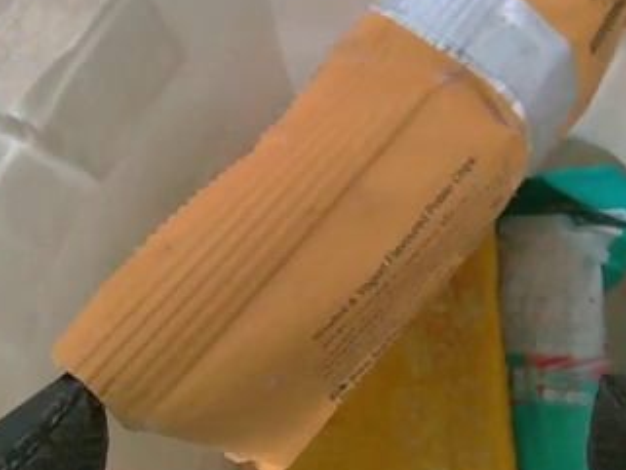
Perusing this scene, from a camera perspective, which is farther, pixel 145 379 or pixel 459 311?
pixel 459 311

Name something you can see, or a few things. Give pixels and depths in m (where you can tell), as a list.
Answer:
- bag (18,254): 0.178 m
- teal packet (564,332): 0.254 m
- yellow packet (408,469): 0.288 m
- orange packet (408,135)

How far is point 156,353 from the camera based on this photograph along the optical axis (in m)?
0.09

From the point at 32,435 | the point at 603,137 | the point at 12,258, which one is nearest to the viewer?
the point at 32,435

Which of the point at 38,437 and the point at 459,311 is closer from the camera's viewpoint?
the point at 38,437

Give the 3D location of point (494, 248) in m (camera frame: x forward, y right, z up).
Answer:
(0.288, 0.068, -0.005)

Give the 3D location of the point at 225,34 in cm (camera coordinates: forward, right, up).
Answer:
(19.6, -2.3, 5.2)

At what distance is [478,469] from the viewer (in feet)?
0.88

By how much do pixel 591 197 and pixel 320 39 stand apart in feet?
0.39

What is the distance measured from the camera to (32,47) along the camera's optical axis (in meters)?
0.44

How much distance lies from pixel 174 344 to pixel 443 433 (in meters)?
0.20

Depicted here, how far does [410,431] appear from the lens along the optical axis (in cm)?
29.0

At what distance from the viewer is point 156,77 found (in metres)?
0.19

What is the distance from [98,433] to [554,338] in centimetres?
19.5

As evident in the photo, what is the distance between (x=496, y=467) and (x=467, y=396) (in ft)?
0.08

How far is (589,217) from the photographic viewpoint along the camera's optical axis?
26.4 cm

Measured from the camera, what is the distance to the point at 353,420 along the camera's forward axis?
30.6cm

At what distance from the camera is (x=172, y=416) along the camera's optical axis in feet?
0.32
